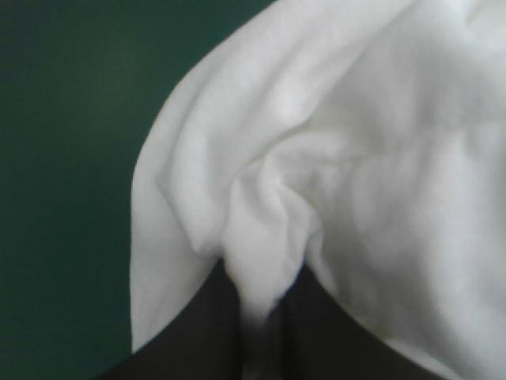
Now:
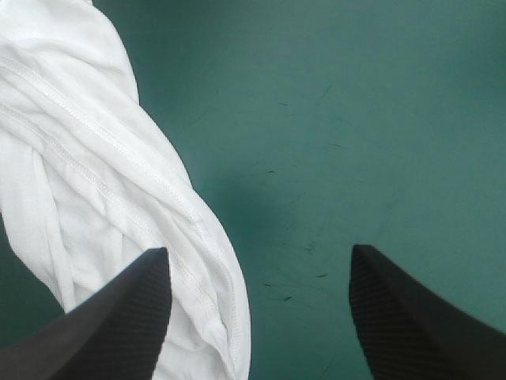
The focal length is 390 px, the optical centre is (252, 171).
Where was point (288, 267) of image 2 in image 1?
out of view
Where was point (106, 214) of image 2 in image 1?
out of view
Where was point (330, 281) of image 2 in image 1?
out of view
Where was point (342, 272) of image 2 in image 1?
out of view
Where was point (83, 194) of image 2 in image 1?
out of view
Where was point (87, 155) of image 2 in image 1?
out of view
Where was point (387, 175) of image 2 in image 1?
out of view
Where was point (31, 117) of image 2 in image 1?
out of view
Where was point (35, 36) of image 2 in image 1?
out of view
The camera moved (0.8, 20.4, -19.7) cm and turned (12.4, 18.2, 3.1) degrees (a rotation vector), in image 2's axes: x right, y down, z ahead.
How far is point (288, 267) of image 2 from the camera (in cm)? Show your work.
Match in image 1: out of view, so can't triangulate
Estimated depth ≈ 31.5 cm
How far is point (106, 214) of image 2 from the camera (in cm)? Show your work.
Match in image 1: out of view, so can't triangulate
Estimated depth ≈ 30.5 cm
